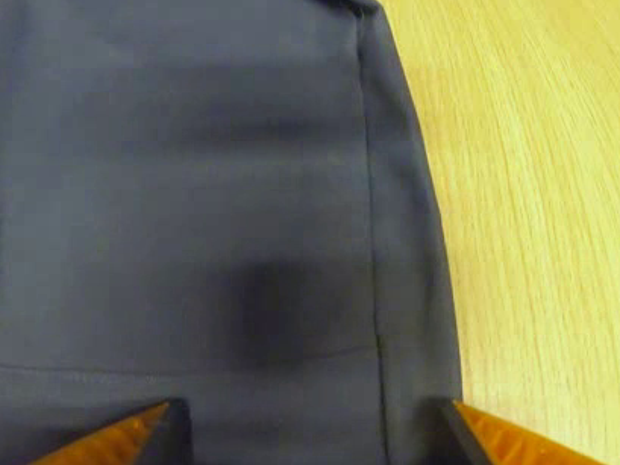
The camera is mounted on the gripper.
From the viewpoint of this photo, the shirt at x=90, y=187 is 0.173m away.
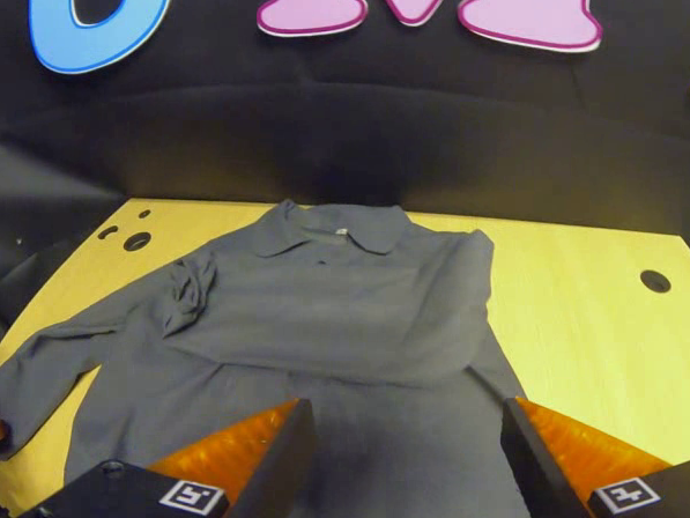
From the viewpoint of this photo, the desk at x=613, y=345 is 0.345m away.
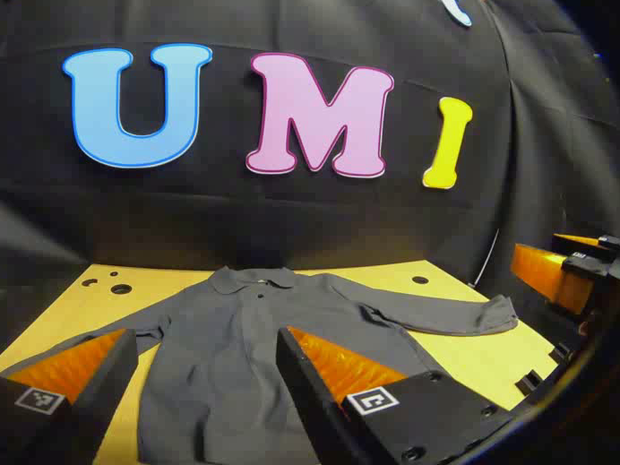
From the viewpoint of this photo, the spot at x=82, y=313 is 0.453m away.
